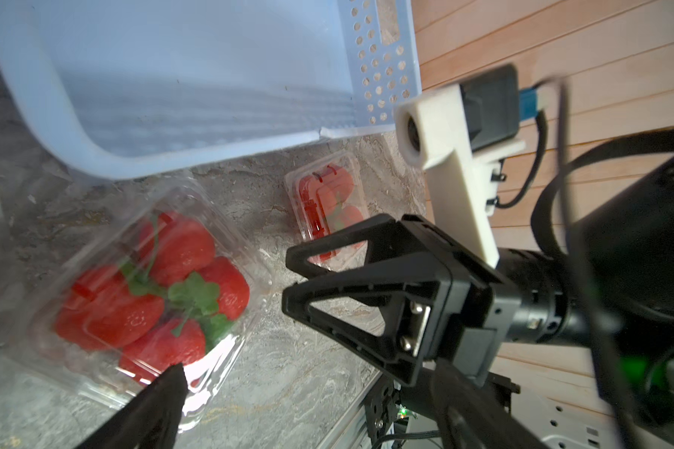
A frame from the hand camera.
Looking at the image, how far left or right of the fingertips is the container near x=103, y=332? Left: 9 cm.
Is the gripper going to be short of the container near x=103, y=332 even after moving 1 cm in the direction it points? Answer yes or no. Yes.
